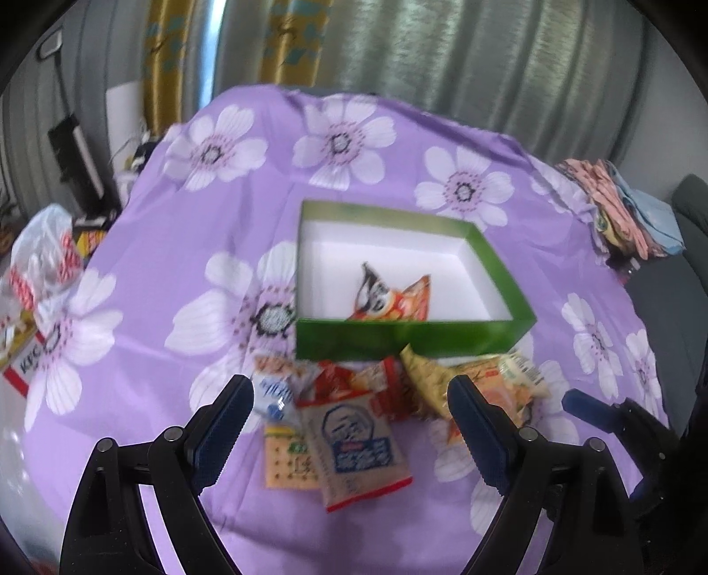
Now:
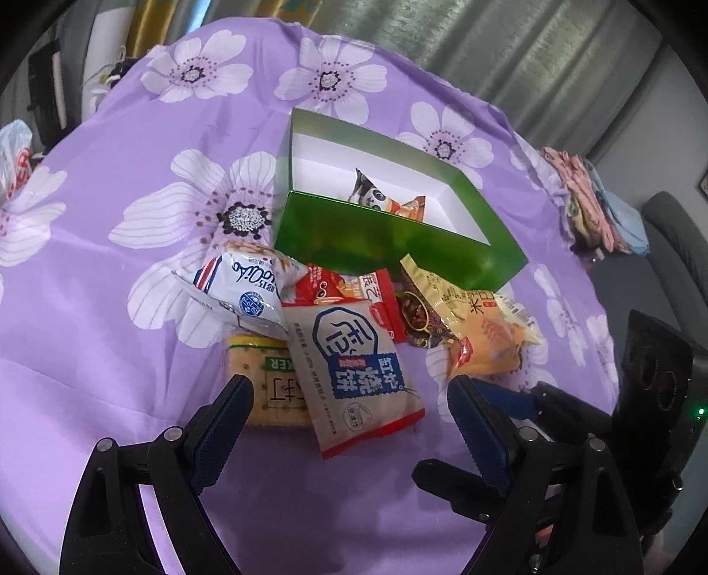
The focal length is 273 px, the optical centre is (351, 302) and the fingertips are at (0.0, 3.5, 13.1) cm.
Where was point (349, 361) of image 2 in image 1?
[350, 446]
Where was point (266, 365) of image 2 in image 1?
[291, 448]
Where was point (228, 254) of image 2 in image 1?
[256, 375]
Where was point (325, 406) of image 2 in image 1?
[328, 478]
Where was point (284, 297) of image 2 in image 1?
[303, 397]
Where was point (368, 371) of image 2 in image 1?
[364, 452]
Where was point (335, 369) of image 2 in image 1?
[338, 452]
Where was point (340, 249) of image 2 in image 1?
[351, 345]
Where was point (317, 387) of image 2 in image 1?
[323, 466]
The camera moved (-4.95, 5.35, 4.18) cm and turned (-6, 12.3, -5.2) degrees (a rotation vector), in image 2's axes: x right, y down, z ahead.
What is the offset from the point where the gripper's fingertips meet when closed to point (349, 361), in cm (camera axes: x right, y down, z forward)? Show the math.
In image 1: (350, 446)
Lens distortion: large, but it mostly cancels out here
Corrected for the turn = (350, 446) rotated by (6, -12.3, 5.2) degrees = (280, 411)
Shift in x = 280 - 349 = -69 px
Pixels from centre = 280 - 351 = -71 px
Depth = (focal length * move right - pixels from centre * move ahead) / shift = (273 * (-4.95) - (-71) * 4.18) / (-69) = (-1351.35 - (-296.78)) / (-69) = -1054.57 / (-69) = 15.3 cm
Right of the camera = (x - centre x) * depth / focal length = (349 - 351) * 15.3 / 273 = -0.1 cm
Down from the camera = (y - centre y) * depth / focal length = (361 - 302) * 15.3 / 273 = 3.3 cm
From the fingertips = (right, down, depth) - fingertips = (-0.1, 3.3, 15.3) - (0.0, 3.5, 13.1) = (-0.1, -0.2, 2.2) cm
Between the fingers? no
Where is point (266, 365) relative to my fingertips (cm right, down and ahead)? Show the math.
In image 1: (291, 448)
Lens distortion: too large to triangulate
Depth by eye ≈ 14.1 cm
Right of the camera ≈ -4.6 cm
Down from the camera ≈ 3.4 cm
From the fingertips = (right, down, depth) - fingertips = (-4.6, 3.4, 14.1) - (0.0, 3.5, 13.1) = (-4.6, -0.1, 1.0) cm
Between the fingers? maybe
